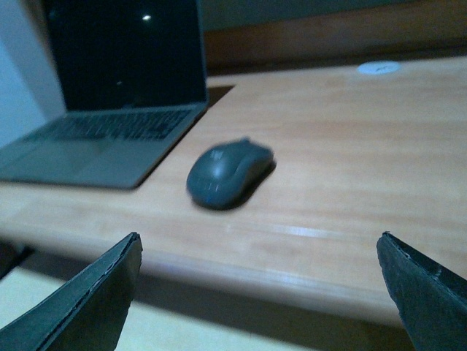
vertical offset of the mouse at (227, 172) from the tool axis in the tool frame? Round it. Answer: Move the gripper 0.05 m down.
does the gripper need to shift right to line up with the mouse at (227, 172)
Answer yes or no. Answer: no
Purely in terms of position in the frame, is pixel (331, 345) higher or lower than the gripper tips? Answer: Pixel (331, 345) is lower in the frame.
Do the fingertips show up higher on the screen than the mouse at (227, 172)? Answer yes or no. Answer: No.
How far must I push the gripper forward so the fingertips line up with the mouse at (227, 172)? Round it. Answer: It's 0.15 m.
